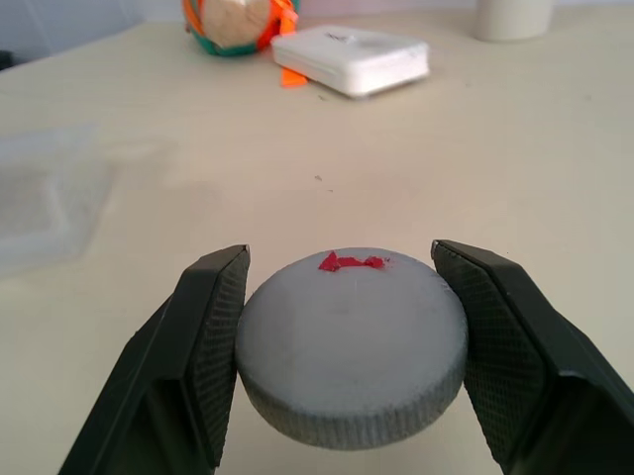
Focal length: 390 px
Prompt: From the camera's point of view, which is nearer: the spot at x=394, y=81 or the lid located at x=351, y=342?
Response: the lid located at x=351, y=342

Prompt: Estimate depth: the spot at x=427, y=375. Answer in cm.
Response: about 6.6 cm

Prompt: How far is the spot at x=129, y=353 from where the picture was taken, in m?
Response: about 0.063 m

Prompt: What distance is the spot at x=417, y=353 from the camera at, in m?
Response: about 0.069 m

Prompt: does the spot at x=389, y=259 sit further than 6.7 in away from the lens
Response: no

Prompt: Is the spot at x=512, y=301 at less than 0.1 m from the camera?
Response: yes

